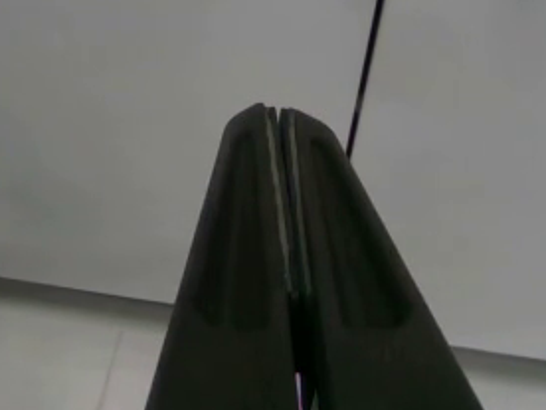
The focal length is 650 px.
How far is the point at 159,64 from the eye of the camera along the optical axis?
0.380m

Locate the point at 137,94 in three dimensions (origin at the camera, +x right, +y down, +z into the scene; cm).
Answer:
(-8.7, -7.1, 40.4)

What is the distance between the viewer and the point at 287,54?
36.4 cm

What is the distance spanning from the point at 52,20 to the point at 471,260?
14.13 inches

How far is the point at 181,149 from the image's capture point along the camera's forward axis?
45.0cm

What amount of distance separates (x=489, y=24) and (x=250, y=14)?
0.408 ft

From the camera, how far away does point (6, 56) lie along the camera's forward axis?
388 mm

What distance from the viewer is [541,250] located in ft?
1.636

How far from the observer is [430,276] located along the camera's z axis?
0.551 meters

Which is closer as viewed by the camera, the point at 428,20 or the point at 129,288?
the point at 428,20

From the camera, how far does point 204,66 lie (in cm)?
37.8

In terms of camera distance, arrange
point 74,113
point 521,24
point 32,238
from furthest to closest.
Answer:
point 32,238, point 74,113, point 521,24

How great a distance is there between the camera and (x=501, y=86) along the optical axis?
366 mm

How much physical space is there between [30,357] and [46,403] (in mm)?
55

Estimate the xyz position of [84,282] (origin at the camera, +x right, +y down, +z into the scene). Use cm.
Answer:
(-19.2, 7.8, 65.2)

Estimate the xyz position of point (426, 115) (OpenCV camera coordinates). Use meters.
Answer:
(0.092, -0.054, 0.393)

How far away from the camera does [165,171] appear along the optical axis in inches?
18.59

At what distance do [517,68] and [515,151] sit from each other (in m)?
0.073

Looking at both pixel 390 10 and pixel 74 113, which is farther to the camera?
pixel 74 113

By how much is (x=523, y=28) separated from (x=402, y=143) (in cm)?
10.9

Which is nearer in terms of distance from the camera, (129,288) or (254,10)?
(254,10)

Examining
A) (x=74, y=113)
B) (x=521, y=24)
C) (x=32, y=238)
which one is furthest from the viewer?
(x=32, y=238)

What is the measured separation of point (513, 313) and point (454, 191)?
190 mm
